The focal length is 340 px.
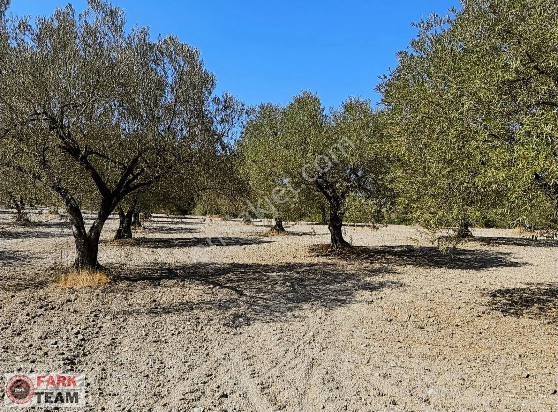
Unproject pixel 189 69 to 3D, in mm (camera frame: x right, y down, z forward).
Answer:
(-2540, -3862, 9719)

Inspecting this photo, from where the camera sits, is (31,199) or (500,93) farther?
(31,199)

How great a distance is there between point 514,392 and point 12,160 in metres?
9.86

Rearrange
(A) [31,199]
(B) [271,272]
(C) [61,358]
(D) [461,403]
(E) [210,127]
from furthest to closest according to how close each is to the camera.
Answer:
(B) [271,272] > (E) [210,127] > (A) [31,199] > (C) [61,358] > (D) [461,403]

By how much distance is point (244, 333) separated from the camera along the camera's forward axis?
259 inches

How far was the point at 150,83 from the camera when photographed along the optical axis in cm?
909

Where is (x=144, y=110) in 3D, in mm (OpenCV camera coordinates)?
(-3539, -2502, 9047)

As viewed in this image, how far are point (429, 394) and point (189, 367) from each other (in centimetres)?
336

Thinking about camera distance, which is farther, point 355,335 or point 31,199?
point 31,199

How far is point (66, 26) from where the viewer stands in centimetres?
848

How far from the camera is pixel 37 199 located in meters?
8.09

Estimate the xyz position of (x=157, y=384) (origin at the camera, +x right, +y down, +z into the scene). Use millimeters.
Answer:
(-1639, 2400, 4633)

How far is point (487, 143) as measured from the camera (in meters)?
6.05

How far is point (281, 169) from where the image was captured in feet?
44.2

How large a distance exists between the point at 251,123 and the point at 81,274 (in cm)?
1312

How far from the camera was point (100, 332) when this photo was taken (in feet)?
20.8

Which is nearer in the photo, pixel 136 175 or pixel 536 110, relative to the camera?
pixel 536 110

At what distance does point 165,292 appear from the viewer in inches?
356

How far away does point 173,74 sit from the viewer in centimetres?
967

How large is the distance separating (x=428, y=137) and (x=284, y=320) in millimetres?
5064

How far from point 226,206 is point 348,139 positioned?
5.51 m

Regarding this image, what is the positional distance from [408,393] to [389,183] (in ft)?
29.6

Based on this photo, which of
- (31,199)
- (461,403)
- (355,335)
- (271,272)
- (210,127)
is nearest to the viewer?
(461,403)
